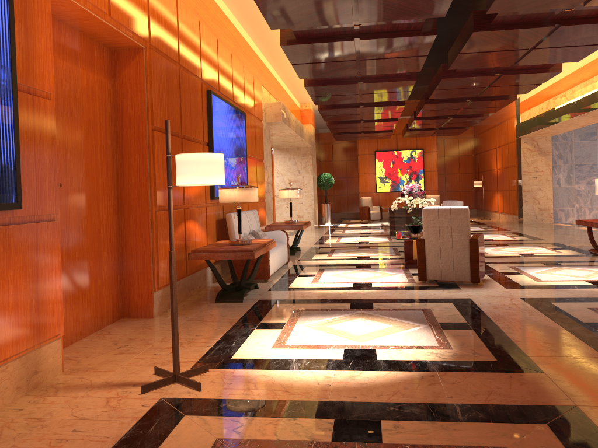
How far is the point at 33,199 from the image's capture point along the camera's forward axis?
3209 mm

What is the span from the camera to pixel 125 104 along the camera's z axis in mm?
5038

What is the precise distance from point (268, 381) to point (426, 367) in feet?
3.41

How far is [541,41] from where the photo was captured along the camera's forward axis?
7596 mm

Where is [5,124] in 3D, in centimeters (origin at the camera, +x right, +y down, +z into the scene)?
(-165, -44, 290)

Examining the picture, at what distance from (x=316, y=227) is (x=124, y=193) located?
42.6 ft

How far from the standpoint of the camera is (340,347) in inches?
153

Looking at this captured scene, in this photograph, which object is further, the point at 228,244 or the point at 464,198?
the point at 464,198

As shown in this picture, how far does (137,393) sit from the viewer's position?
3108mm

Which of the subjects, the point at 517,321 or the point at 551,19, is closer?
the point at 517,321

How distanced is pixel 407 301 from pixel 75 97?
12.3 ft

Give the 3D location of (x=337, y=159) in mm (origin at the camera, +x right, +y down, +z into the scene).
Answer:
(1798, -2029, 23956)

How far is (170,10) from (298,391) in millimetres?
4334

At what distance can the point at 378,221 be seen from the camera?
20097mm

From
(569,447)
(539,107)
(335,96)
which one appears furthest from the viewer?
(539,107)

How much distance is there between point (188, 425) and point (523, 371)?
2082 mm

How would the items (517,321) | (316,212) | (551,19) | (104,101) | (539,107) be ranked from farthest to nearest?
(316,212) → (539,107) → (551,19) → (104,101) → (517,321)

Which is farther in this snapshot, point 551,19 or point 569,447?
point 551,19

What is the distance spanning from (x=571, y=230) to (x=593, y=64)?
4448mm

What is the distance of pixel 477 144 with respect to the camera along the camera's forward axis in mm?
22348

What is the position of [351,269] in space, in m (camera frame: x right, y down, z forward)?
(0.80, 1.01, 7.83)

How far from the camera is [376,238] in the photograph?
12.9m

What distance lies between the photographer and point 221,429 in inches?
102
